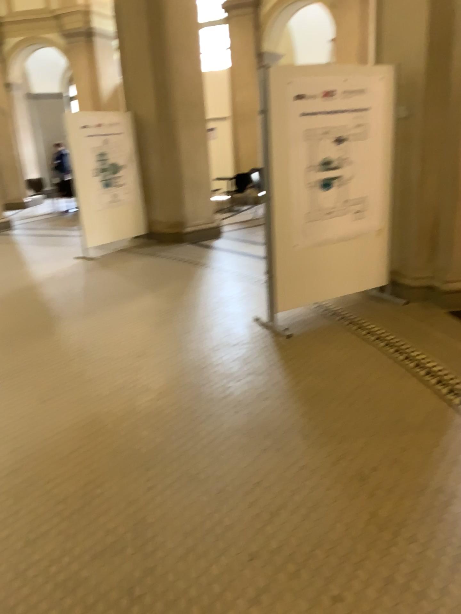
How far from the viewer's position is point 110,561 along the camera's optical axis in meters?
1.92

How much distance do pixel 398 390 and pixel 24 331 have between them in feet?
10.2

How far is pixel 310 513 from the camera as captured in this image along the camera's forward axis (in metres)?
2.10

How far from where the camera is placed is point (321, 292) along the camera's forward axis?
4.28 m

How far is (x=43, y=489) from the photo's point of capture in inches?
92.6

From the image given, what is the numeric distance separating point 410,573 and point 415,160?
335 centimetres

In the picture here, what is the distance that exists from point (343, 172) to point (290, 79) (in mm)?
852

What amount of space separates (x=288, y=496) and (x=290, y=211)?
2283mm

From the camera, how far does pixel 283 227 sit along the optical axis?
387cm

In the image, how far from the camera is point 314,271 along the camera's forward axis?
417cm

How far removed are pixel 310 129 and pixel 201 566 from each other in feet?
10.1

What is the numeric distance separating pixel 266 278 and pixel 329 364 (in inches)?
38.4

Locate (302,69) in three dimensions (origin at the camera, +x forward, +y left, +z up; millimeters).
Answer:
(3660, -512, 1700)

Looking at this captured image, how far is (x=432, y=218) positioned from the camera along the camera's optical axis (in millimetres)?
4266

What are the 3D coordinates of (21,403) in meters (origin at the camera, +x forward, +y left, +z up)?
(3.16, 1.31, -0.61)

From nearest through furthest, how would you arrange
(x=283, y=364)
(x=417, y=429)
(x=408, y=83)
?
1. (x=417, y=429)
2. (x=283, y=364)
3. (x=408, y=83)

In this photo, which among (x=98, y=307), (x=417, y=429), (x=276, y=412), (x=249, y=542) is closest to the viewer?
(x=249, y=542)

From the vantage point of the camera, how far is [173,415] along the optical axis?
9.59 ft

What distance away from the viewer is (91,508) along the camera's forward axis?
2207mm

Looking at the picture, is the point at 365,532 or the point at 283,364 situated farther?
the point at 283,364

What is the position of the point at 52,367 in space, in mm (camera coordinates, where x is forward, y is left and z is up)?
(3660, 1287, -446)

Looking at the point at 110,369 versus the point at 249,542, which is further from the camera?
the point at 110,369

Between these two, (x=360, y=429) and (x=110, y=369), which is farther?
(x=110, y=369)
